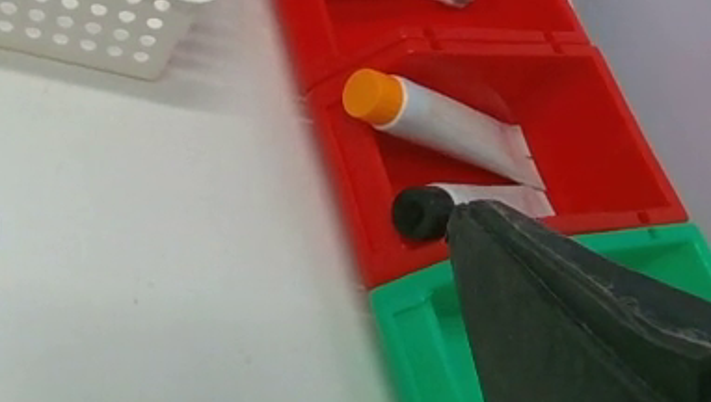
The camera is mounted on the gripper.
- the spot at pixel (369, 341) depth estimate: 43.5 centimeters
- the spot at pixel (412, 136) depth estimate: 44.8 centimeters
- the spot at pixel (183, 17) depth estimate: 39.5 centimeters
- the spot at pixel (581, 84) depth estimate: 50.9 centimeters
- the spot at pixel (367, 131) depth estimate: 43.7 centimeters
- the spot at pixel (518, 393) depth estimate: 12.4 centimeters
